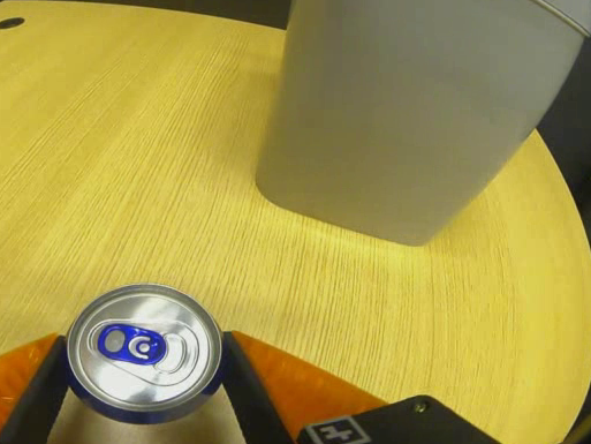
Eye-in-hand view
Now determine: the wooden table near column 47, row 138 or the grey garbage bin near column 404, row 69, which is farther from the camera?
The wooden table.

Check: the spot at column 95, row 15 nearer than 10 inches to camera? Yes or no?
No.

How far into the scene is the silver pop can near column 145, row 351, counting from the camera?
4.7 inches.

